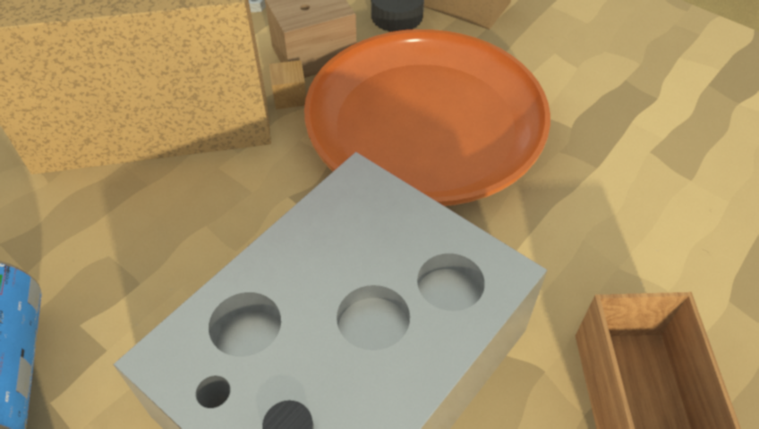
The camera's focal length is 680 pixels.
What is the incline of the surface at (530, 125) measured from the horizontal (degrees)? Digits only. 30
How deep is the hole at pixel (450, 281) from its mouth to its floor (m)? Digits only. 0.017
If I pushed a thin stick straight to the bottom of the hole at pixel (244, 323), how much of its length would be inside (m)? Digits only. 0.022
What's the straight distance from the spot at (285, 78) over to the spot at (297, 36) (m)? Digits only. 0.038
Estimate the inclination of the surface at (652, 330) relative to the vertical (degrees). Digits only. 0
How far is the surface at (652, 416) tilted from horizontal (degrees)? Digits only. 0
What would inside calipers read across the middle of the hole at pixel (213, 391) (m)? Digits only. 0.018
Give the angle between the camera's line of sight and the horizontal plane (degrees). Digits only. 53
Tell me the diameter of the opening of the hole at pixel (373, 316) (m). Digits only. 0.041
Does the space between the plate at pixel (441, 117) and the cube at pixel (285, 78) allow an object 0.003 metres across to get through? yes
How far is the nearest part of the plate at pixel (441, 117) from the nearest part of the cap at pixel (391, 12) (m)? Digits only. 0.029
